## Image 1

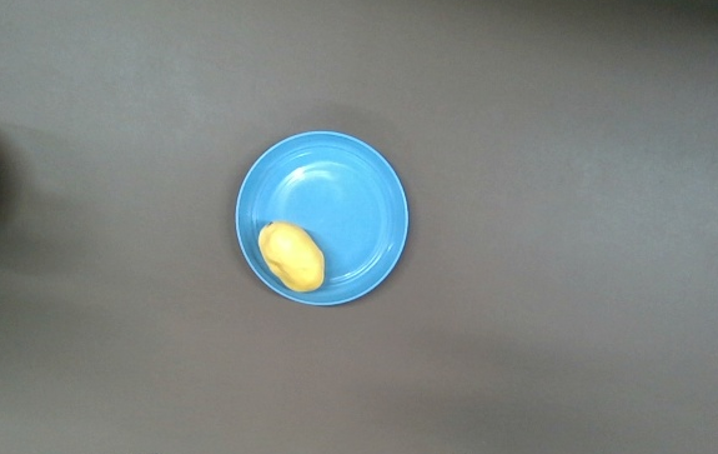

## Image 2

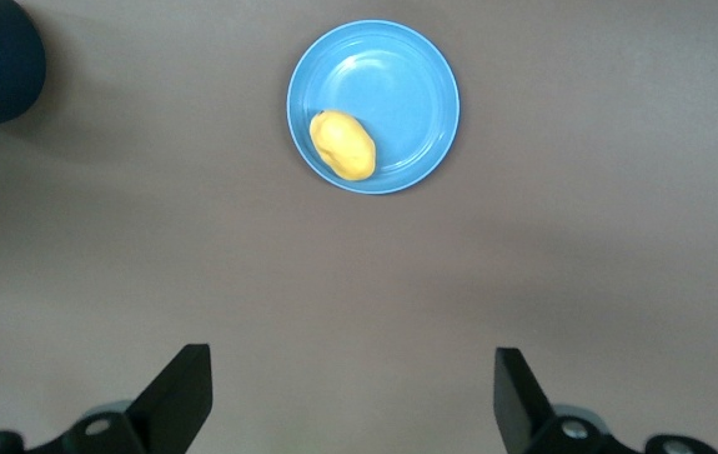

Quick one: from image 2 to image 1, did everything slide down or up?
Down.
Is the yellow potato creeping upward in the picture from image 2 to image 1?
No.
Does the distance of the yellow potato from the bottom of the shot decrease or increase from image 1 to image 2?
Increase.
